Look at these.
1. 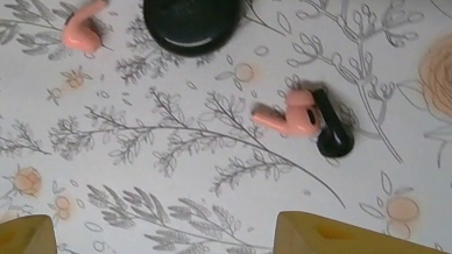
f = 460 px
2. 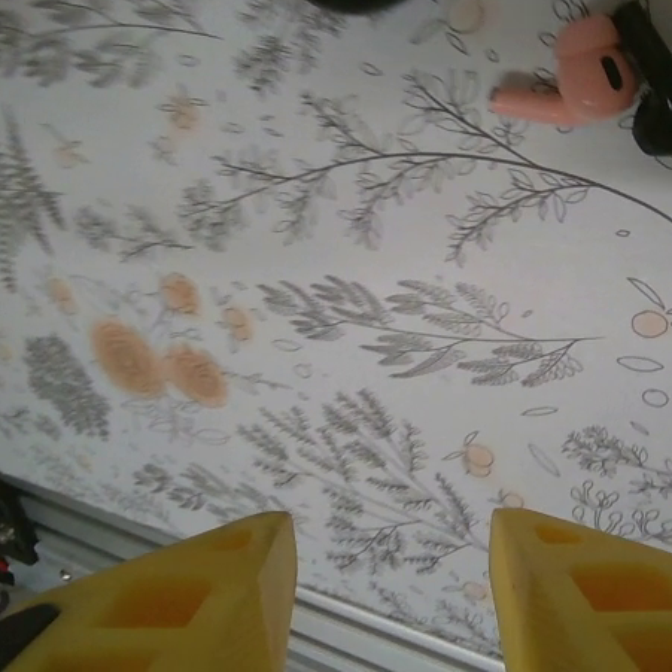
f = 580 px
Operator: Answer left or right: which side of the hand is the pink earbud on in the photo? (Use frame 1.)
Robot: Left.
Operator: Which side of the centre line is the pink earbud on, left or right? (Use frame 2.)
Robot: Right.
